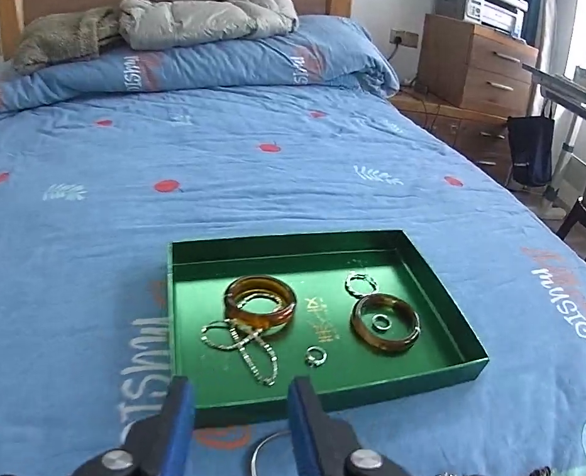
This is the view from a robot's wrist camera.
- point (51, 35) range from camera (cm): 93.4
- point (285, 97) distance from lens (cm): 113.4
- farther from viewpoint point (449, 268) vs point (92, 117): point (92, 117)
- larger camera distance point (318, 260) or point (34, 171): point (34, 171)
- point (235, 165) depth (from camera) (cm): 69.1
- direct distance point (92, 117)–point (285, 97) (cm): 56.5
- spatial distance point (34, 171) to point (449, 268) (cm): 76.1
